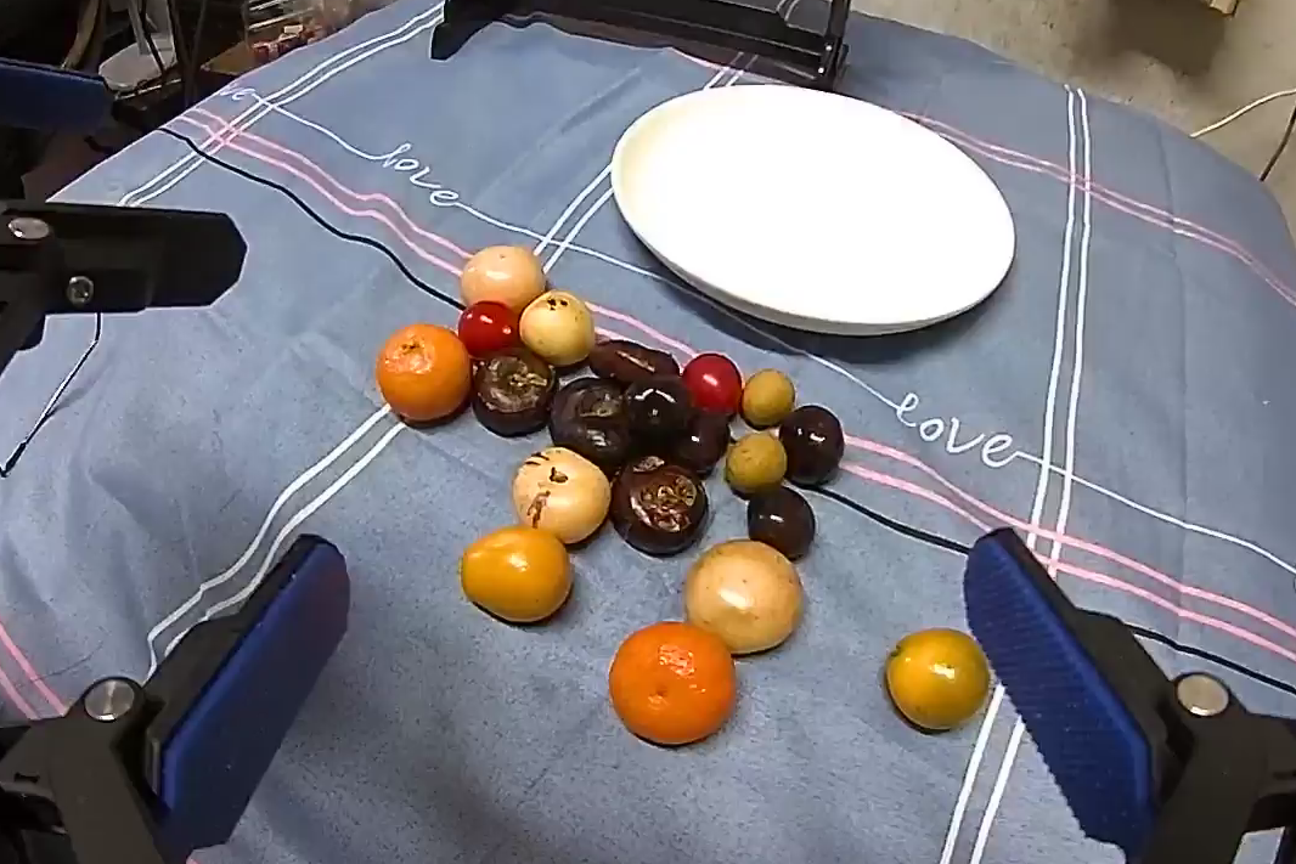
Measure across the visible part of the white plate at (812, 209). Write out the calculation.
Actual size ≈ 25.5 cm
Opposite edges: (614, 153), (1009, 266)
Apparent size = √((1009 − 614)² + (266 − 153)²) = 411 px
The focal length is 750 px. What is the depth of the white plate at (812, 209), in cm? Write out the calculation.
Depth = focal length × actual size ÷ apparent size = 750 × 25.5 ÷ 411 = 46.5 cm
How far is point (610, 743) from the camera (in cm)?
24.2
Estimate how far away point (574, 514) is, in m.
0.291
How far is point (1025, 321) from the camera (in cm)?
40.9
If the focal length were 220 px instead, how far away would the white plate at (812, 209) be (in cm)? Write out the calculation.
Depth = focal length × actual size ÷ apparent size = 220 × 25.5 ÷ 411 = 13.6 cm
